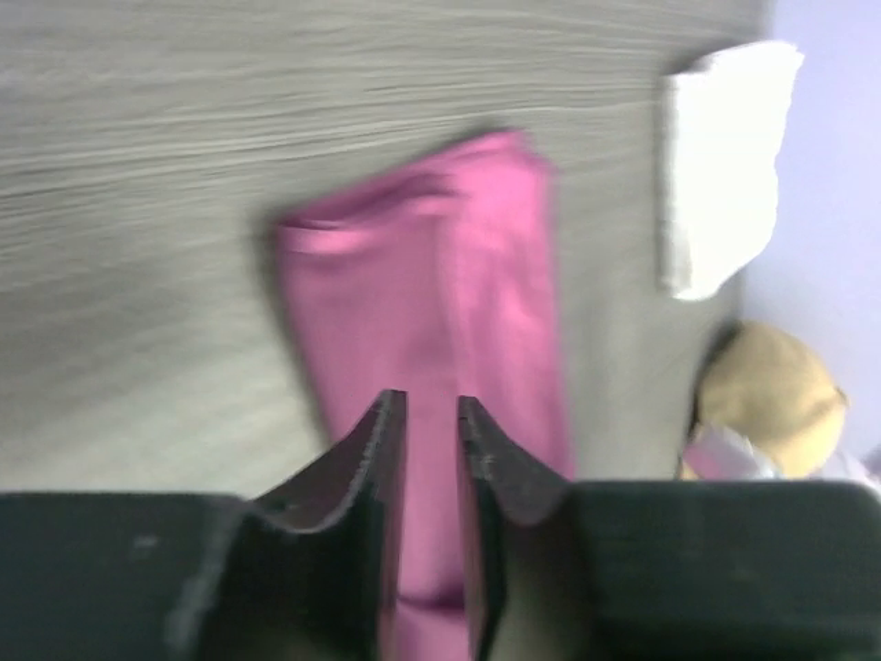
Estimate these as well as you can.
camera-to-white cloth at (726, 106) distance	41.3 centimeters
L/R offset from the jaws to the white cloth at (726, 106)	Right: 22.6 centimeters
